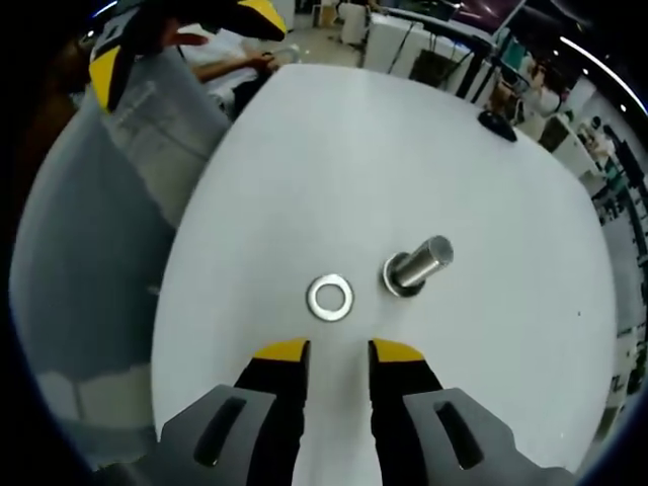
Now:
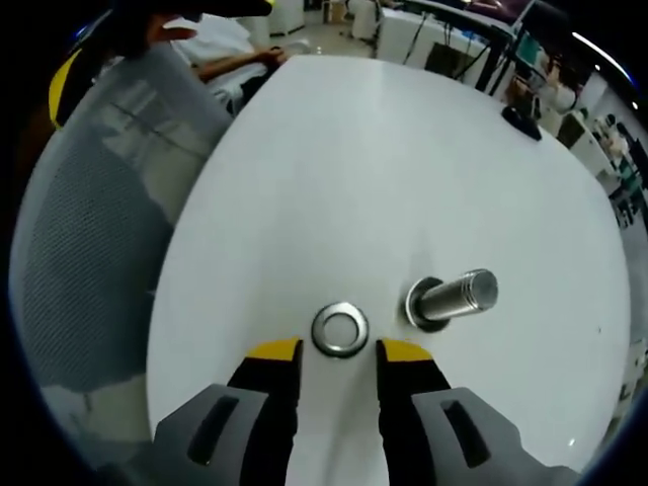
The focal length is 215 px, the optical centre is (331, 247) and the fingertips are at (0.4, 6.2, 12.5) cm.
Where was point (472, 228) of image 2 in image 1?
[443, 214]
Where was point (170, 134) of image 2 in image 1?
[174, 133]
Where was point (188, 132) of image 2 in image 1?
[190, 132]
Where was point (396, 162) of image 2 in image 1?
[376, 161]
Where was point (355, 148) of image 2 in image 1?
[342, 149]
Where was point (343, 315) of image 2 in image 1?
[332, 285]
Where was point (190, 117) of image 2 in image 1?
[193, 120]
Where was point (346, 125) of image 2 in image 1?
[334, 129]
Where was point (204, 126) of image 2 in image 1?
[203, 127]
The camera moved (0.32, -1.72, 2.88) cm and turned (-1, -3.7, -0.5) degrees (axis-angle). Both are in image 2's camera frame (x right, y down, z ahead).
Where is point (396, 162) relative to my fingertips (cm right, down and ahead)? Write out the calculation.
Same point in image 1: (376, 161)
Lens distortion: small
Without the rotation = (376, 161) rotated by (1, 3.7, 0.5) degrees = (392, 156)
Parallax in y = 156 - 162 = -6 px, too small to triangulate
Depth by eye ≈ 18.0 cm
Right of the camera ≈ 5.9 cm
Down from the camera ≈ -7.8 cm
Offset = (right, down, depth) - fingertips = (5.9, -7.8, 18.0) - (0.4, 6.2, 12.5) = (5.5, -14.0, 5.5) cm
Between the fingers? no
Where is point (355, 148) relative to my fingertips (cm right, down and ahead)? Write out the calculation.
Same point in image 1: (342, 149)
Lens distortion: small
Without the rotation = (342, 149) rotated by (1, 3.7, 0.5) degrees = (357, 144)
Parallax in y = 144 - 148 = -4 px, too small to triangulate
Depth by eye ≈ 18.6 cm
Right of the camera ≈ 2.3 cm
Down from the camera ≈ -9.3 cm
Offset = (right, down, depth) - fingertips = (2.3, -9.3, 18.6) - (0.4, 6.2, 12.5) = (1.9, -15.5, 6.1) cm
Between the fingers? no
